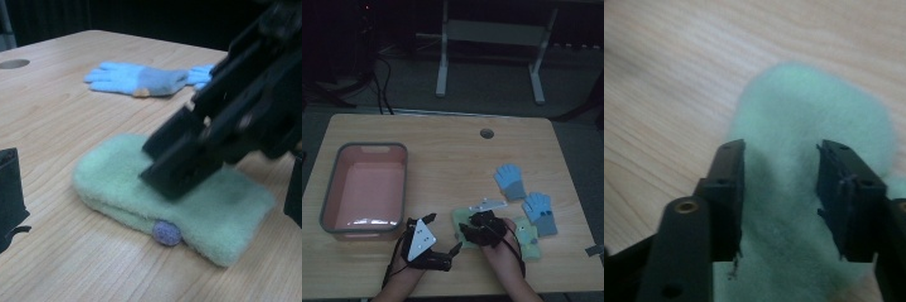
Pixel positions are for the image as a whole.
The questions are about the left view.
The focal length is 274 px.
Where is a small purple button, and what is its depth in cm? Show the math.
Position in the image: (168, 232)
Edge pixels: (152, 227), (181, 241)
Size in pixels = √((181 - 152)² + (241 - 227)²) = 32 px
Physical size ≈ 1.6 cm
Depth = focal length × physical size / size in pixels = 274 × 1.6 / 32 = 13.7 cm
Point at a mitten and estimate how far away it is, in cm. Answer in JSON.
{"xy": [227, 220], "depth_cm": 14.2}
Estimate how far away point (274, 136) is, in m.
0.100
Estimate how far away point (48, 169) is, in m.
0.210
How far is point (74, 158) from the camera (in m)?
0.221
